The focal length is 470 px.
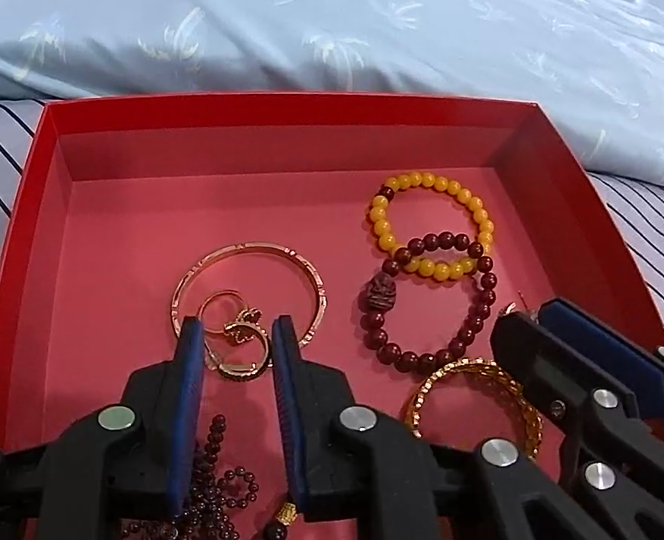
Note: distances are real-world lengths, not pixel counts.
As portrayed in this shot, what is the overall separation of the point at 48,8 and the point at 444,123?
0.778ft

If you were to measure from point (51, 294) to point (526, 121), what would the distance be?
242 millimetres

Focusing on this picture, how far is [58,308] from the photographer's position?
161mm

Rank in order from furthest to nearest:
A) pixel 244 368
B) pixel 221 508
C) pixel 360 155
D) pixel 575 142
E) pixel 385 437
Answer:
pixel 575 142
pixel 360 155
pixel 244 368
pixel 221 508
pixel 385 437

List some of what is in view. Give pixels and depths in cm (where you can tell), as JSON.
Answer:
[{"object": "gold bracelet", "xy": [470, 383]}, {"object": "red tray", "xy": [23, 201], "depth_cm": 13.2}, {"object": "rose-gold bangle", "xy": [310, 285]}, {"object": "dark bead string", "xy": [204, 533]}, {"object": "gold hoop earring", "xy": [230, 360]}]

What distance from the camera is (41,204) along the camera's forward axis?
15.0cm

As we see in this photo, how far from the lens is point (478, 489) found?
0.233ft

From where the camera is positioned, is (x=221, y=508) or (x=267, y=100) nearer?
(x=221, y=508)

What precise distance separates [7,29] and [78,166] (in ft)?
0.386

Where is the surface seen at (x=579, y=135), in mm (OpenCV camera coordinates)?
(161, -77, 258)

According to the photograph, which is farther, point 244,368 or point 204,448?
point 244,368

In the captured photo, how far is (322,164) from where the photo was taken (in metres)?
0.219

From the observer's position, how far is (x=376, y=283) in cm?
18.8

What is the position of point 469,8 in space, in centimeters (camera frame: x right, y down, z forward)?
(11.2, -18.8, 30.1)

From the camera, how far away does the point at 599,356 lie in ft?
0.415

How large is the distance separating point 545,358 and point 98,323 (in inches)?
6.10

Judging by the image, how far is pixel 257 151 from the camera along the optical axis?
0.669 feet

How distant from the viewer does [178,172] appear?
0.663ft
